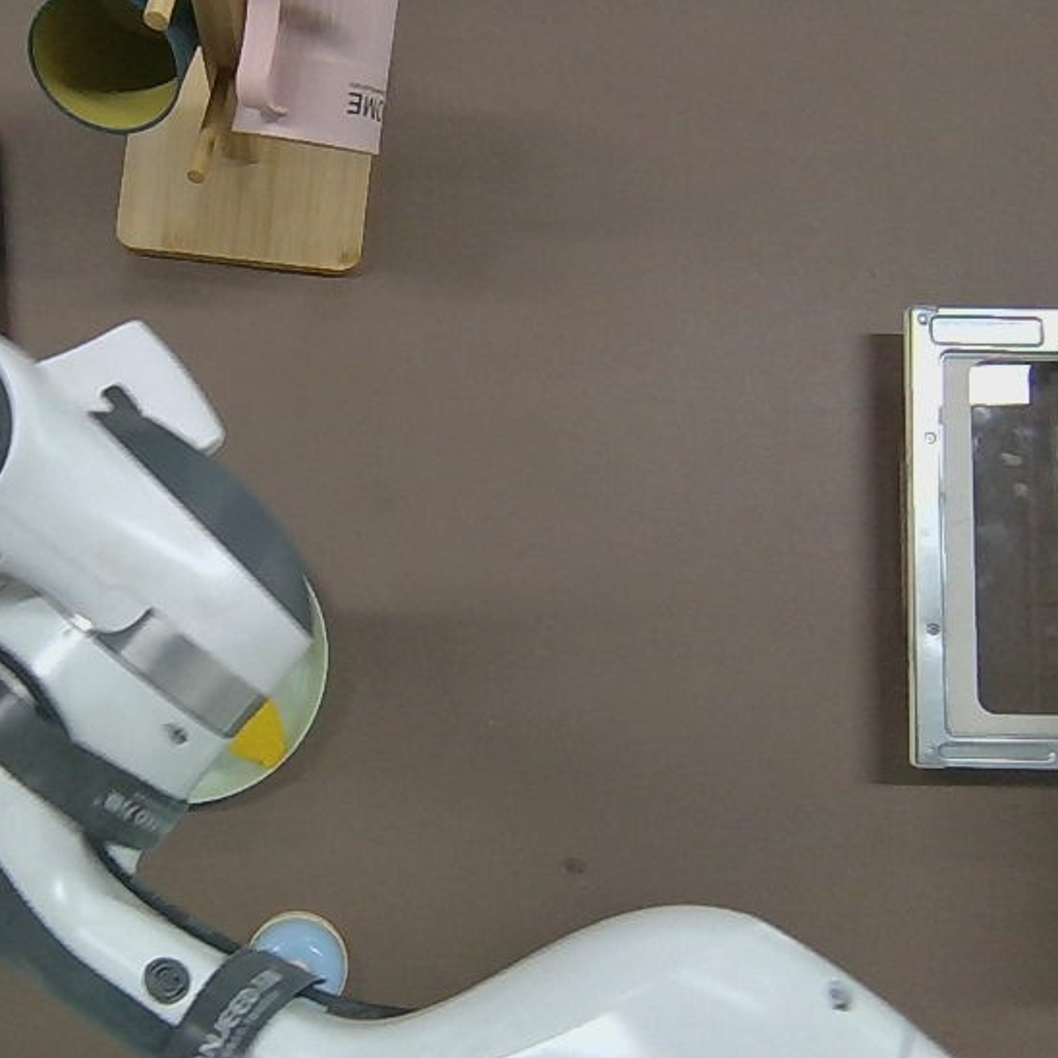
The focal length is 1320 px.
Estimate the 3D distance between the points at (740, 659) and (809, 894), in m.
0.15
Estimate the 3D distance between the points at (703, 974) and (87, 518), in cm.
22.5
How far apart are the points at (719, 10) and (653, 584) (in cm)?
38.9
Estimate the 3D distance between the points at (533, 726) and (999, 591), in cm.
31.1
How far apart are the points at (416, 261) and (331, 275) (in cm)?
5.7
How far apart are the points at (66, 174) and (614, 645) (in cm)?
47.5
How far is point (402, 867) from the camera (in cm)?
83.7
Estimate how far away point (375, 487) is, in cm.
85.6
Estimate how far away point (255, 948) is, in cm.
81.4
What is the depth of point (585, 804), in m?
0.84
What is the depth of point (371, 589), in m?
0.85
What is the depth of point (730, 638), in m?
0.85
